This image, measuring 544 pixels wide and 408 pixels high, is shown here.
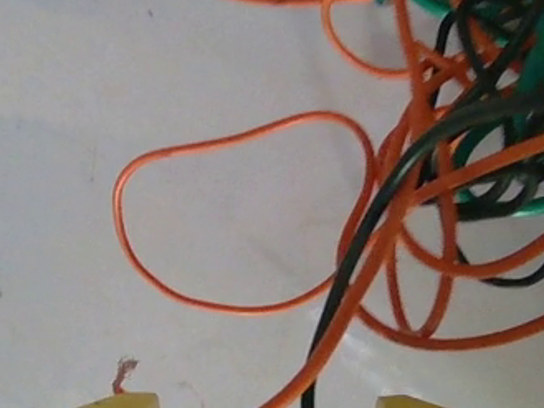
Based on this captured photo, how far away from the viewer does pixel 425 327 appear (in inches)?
5.20

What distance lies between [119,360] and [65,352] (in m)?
0.03

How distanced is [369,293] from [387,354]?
14mm

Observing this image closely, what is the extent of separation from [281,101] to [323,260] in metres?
0.04

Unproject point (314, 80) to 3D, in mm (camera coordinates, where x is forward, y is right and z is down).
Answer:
(156, 10, -30)

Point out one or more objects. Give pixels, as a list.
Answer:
- cables (543, 47)

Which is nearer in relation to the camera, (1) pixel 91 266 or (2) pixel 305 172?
(2) pixel 305 172

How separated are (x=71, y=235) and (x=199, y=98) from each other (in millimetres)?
66

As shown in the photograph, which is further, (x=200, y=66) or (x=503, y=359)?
(x=200, y=66)

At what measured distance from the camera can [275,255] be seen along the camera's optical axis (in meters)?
0.16

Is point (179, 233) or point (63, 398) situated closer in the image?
point (179, 233)

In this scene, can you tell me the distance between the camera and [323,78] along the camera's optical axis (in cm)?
15.5

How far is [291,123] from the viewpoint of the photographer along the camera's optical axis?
16.0 cm

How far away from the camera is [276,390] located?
0.522 feet

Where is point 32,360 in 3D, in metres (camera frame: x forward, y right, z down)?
(0.217, -0.081, 0.053)

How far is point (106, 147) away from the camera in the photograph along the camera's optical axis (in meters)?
0.20

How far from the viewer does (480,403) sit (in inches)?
5.15

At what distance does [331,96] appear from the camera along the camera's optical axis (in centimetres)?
15.3
